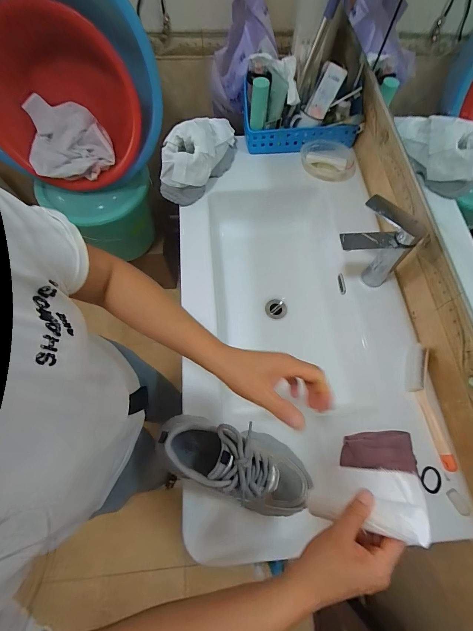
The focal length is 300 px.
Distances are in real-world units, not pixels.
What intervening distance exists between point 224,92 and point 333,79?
27.5 cm

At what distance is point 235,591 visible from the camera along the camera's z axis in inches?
12.09

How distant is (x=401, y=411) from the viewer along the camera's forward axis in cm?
59.1

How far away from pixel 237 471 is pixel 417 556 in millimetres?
598

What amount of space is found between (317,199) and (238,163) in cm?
24.4

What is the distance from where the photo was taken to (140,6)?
0.655m

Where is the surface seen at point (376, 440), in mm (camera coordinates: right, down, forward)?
(257, 229, 546)

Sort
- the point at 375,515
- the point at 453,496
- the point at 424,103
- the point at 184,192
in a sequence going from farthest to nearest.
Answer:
the point at 424,103, the point at 184,192, the point at 453,496, the point at 375,515

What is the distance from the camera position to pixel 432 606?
0.637 meters

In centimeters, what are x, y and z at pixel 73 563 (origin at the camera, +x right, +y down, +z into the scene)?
(-56.1, 85.6, 102.5)

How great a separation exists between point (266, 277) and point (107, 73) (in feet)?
2.222

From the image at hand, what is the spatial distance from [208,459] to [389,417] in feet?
1.207

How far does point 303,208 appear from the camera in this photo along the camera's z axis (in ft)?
2.732

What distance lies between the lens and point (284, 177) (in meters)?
0.825

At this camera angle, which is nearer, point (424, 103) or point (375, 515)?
point (375, 515)

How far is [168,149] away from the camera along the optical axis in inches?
25.96

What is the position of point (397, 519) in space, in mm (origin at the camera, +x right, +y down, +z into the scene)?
(157, 198, 289)

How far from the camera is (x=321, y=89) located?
0.766m

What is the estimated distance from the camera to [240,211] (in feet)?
2.808

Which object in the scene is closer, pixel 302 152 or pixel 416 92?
pixel 302 152

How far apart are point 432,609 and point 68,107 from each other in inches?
57.29

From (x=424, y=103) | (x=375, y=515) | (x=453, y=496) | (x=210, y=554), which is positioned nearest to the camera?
(x=375, y=515)

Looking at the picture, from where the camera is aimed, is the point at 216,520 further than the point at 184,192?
No
